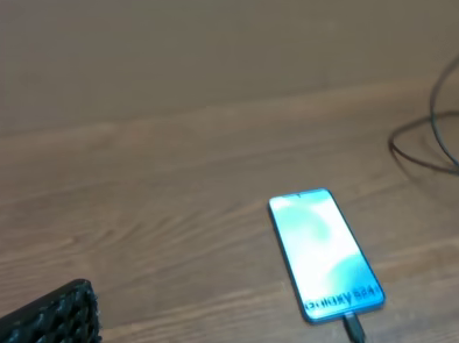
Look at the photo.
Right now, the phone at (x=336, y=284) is 11 inches from the gripper tips.
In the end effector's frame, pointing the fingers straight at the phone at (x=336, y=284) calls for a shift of 2 inches to the right and 7 inches down.
